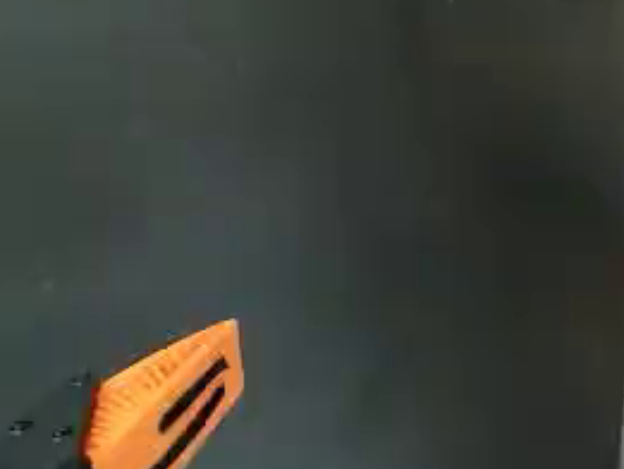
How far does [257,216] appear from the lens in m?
0.255

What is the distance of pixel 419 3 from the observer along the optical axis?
0.247m

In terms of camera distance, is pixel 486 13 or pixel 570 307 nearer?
pixel 486 13

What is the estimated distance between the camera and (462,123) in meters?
0.282

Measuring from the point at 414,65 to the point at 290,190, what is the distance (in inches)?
3.18

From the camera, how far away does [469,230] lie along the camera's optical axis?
31.3cm

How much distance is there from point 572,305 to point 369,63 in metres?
0.243

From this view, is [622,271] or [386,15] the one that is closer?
[386,15]

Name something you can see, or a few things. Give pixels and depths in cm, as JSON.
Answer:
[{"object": "ajar door", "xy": [156, 130], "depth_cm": 22.3}]

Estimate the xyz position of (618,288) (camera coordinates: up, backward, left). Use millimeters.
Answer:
(-42, -400, -230)

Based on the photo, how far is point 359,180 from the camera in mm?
270

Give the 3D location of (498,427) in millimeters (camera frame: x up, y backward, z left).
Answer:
(-137, -396, -131)

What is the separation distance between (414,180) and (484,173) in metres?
0.045

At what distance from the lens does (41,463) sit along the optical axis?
0.387 feet

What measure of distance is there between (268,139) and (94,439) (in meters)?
0.144

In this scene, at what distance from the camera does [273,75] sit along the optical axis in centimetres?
23.4

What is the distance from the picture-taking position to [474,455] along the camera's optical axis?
398 mm
